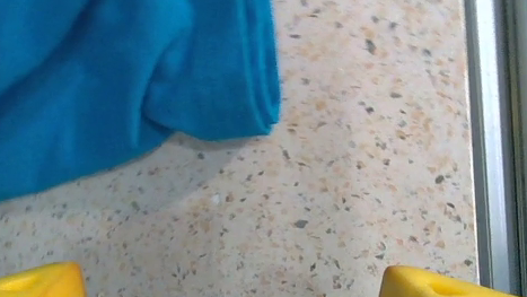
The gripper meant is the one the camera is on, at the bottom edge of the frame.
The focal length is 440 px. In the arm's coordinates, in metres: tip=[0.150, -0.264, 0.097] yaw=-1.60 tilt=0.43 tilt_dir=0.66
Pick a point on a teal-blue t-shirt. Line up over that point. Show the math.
Teal-blue t-shirt: at (34, 27)
Spot straight below the gripper: (291, 185)
Error right in the picture ≈ -0.093 m
Error up in the picture ≈ 0.060 m
Picture right, in the arm's axes = (cos(yaw), sin(yaw)) = (cos(-1.60), sin(-1.60)) = (-0.029, -1.000)
Picture up, in the arm's axes = (-sin(yaw), cos(yaw)) = (1.000, -0.029)
Move = error right * picture right + error up * picture up = -0.093 * (-0.029, -1.000) + 0.060 * (1.000, -0.029) = (0.063, 0.091) m
Goal = tip + move = (0.150, -0.264) + (0.063, 0.091) = (0.213, -0.173) m
Length of the move = sqrt(0.063^2 + 0.091^2) = 0.111 m
Already lined up (within 0.02 m)? 0.111 >= 0.02, so no
